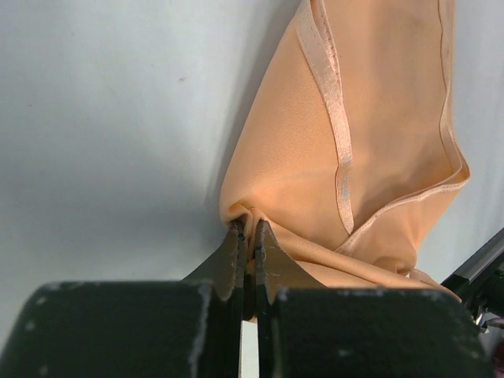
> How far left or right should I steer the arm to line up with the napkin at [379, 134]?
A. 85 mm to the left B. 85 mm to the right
B. 85 mm to the right
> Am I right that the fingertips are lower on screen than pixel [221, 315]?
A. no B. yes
A. no
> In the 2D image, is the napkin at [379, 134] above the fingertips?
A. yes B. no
A. yes
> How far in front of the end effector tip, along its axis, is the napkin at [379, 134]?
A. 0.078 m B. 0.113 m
A. 0.078 m
